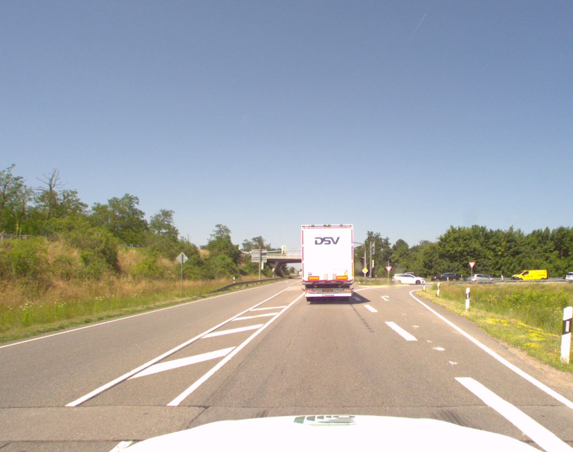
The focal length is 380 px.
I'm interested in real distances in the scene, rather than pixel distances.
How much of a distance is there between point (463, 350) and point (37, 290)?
67.9 ft

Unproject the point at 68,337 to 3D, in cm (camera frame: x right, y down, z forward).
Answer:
(-547, 282, 980)

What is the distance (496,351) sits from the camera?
22.0 feet

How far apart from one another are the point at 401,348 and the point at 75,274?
22.1m

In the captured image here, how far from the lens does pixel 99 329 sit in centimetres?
1120

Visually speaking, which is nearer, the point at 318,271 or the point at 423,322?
the point at 423,322

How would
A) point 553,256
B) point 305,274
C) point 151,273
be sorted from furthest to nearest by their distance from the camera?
point 553,256 → point 151,273 → point 305,274

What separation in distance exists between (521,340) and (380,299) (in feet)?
44.8

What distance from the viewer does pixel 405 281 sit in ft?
167

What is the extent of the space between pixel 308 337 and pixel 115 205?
7726 cm

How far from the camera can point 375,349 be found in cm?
717

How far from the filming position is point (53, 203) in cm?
4227

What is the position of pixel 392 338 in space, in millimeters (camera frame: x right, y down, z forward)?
(2507, 2584, 8372)

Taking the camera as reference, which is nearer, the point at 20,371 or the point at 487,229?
the point at 20,371

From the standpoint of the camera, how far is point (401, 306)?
16543 mm

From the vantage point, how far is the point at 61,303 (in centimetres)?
1480

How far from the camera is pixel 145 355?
7.32 m

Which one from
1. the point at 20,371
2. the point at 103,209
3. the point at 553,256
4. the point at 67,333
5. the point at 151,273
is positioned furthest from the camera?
the point at 103,209

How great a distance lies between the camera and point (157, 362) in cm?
665

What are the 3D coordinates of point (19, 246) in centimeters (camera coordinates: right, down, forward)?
(-1581, 134, 2413)

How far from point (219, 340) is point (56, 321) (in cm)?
874

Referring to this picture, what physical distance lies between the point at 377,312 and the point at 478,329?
197 inches
